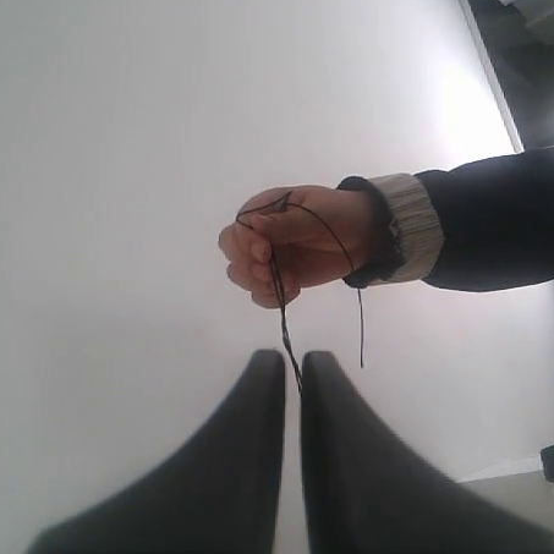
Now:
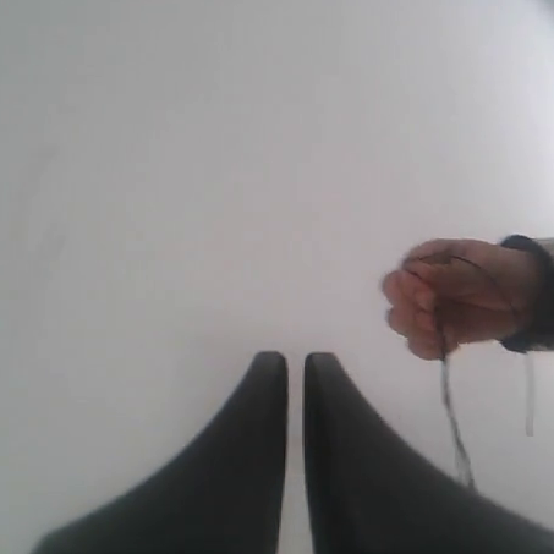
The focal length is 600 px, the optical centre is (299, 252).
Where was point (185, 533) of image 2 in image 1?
on the gripper
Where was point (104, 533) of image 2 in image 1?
on the gripper
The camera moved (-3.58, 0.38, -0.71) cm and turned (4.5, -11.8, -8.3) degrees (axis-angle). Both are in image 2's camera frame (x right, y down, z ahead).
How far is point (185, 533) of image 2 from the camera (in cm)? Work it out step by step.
In image 1: it moves with the camera, so can't triangulate
Depth ≈ 5.5 cm
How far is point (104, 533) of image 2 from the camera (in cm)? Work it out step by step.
In image 1: it moves with the camera, so can't triangulate
Depth ≈ 5.4 cm
